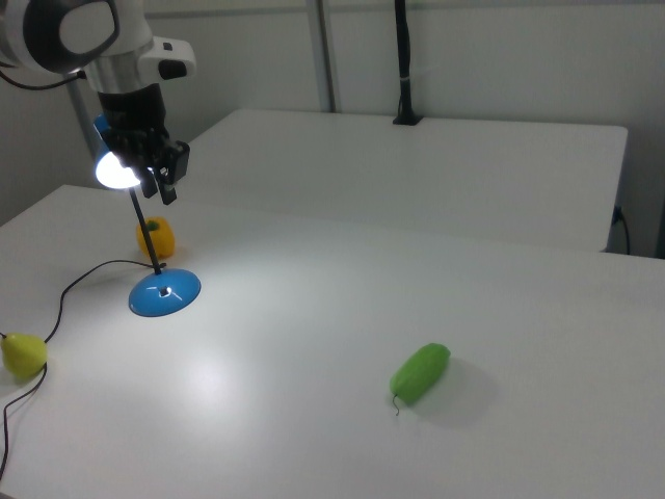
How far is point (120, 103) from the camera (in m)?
0.761
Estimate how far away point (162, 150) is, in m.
0.830
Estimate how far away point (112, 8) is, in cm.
67.4
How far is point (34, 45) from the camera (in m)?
0.617
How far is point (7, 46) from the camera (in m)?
0.628
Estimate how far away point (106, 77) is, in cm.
73.2
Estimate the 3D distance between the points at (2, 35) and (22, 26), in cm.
3.1
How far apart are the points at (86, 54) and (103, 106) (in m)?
0.129
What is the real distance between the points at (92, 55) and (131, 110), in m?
0.107
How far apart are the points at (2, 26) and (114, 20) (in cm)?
11.1
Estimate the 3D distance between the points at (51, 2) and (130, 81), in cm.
14.1
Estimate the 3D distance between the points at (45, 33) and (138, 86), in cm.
14.4
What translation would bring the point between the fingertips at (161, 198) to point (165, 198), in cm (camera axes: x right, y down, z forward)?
1.3, 0.2, -2.6
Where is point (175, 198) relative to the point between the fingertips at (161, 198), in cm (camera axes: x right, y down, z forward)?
2.4, 0.2, -2.0
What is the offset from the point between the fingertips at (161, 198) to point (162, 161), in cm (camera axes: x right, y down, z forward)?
1.6, -4.4, -5.6
